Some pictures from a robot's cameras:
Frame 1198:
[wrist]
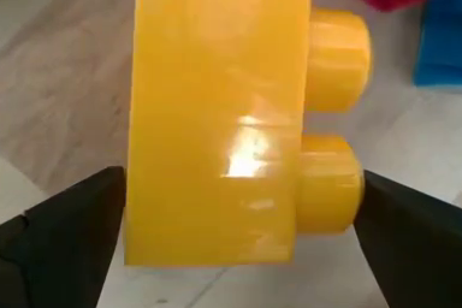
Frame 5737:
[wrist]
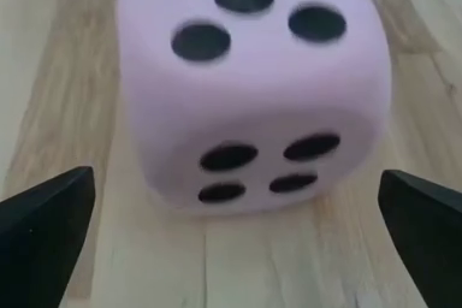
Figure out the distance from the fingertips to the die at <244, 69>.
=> 0.032 metres
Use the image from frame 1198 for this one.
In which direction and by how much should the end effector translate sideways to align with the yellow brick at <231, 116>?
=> 0.004 metres left
